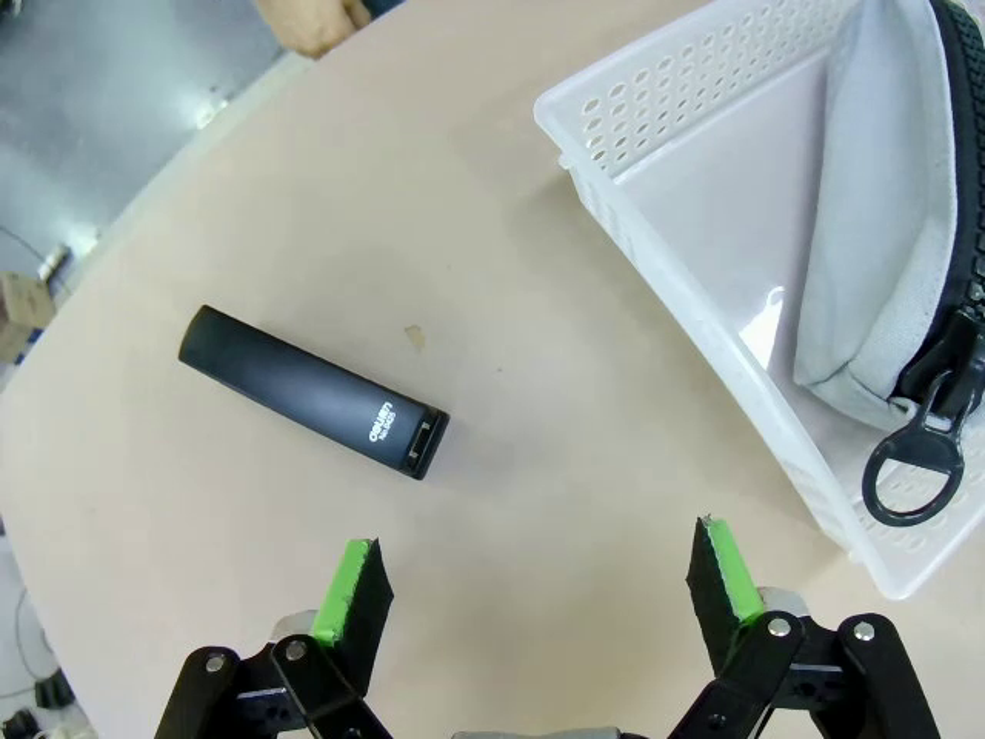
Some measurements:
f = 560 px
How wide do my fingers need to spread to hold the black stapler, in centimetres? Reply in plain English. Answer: 2.8 centimeters
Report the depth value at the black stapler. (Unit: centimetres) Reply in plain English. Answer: Somewhere near 21.9 centimeters.
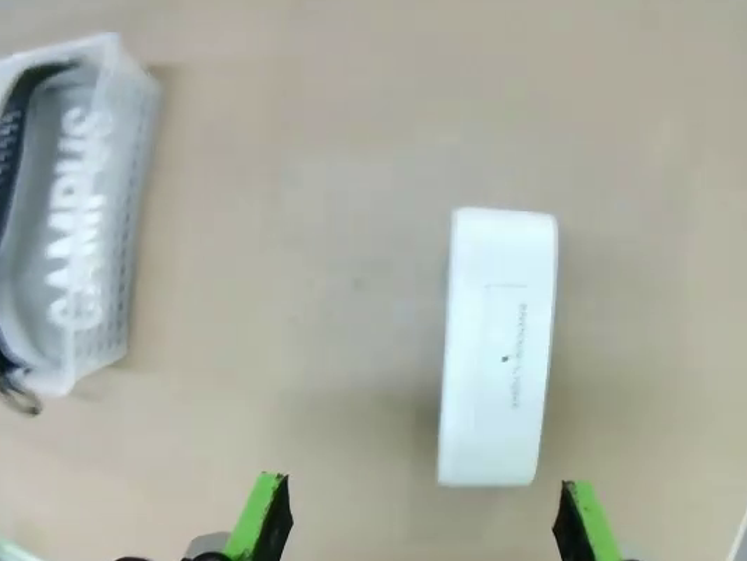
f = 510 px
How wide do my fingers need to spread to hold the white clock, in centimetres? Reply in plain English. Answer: 5.1 centimeters
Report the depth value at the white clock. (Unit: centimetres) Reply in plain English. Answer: Somewhere near 23.3 centimeters.
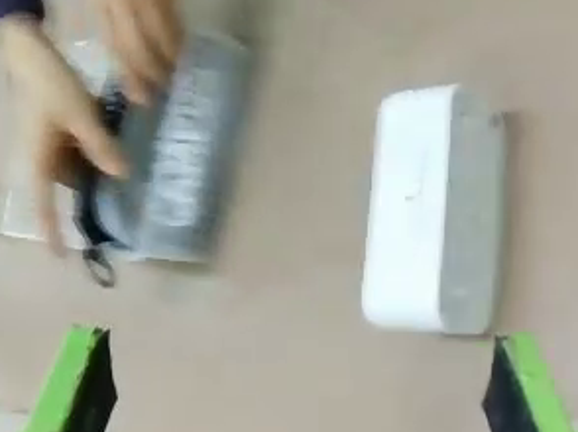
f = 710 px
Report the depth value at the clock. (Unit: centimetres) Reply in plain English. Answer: Somewhere near 36.5 centimeters.
